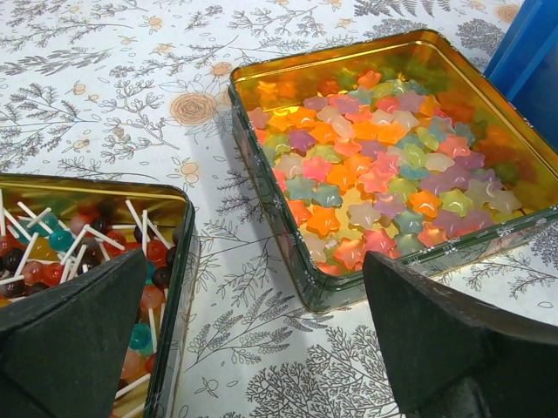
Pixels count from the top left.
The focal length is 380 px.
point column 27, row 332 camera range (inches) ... 2.8
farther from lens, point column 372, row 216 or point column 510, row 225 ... point column 372, row 216
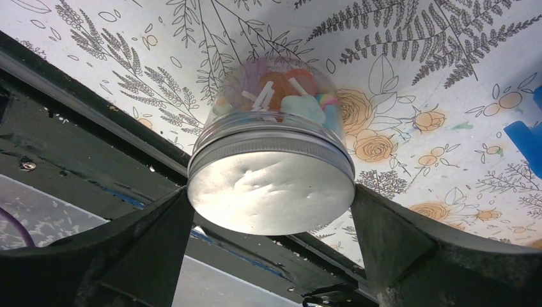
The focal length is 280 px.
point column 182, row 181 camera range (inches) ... 10.0
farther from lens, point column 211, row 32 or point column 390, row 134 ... point column 390, row 134
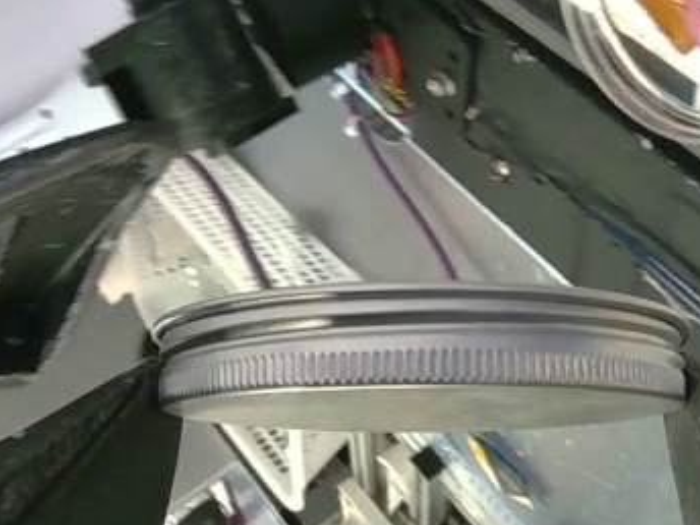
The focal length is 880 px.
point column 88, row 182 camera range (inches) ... 7.4
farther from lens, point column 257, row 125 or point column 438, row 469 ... point column 438, row 469
